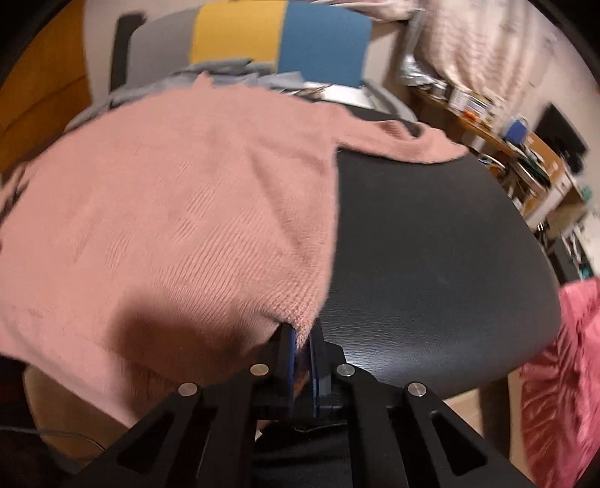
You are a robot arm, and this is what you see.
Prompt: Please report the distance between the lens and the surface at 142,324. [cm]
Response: 12.8 cm, roughly.

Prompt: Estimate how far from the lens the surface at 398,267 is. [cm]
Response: 18.9 cm from the camera.

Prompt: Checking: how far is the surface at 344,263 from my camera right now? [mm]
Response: That's 183 mm.

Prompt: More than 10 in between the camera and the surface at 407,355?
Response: No

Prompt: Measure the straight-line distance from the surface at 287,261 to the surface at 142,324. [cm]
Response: That's roughly 11.1 cm.

